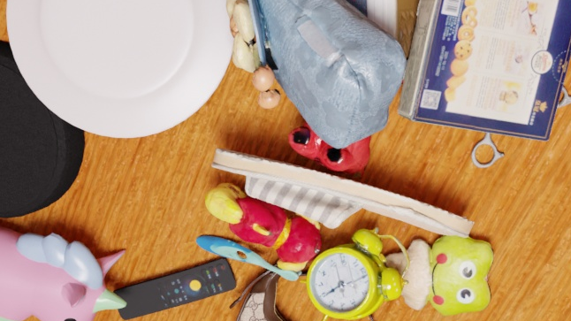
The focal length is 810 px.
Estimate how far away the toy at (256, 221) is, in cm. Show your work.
Opposite edges: (207, 193), (315, 256)
Real size parallel to the image plane ≈ 13.3 cm
Size in the image = √((315 − 207)² + (256 − 193)²) = 125 px
Distance = focal length × real size ÷ size in the image = 810 × 13.3 ÷ 125 = 86.2 cm
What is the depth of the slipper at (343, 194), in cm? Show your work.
Opposite edges: (212, 165), (468, 235)
Real size parallel to the image plane ≈ 27.1 cm
Size in the image = √((468 − 212)² + (235 − 165)²) = 265 px
Distance = focal length × real size ÷ size in the image = 810 × 27.1 ÷ 265 = 82.8 cm
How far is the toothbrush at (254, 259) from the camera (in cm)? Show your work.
Opposite edges: (197, 237), (299, 274)
Real size parallel to the image plane ≈ 12.2 cm
Size in the image = √((299 − 197)² + (274 − 237)²) = 109 px
Distance = focal length × real size ÷ size in the image = 810 × 12.2 ÷ 109 = 90.7 cm
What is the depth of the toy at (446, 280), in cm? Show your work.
Opposite edges: (386, 258), (493, 257)
Real size parallel to the image plane ≈ 11.5 cm
Size in the image = √((493 − 386)² + (258 − 257)²) = 107 px
Distance = focal length × real size ÷ size in the image = 810 × 11.5 ÷ 107 = 87.1 cm
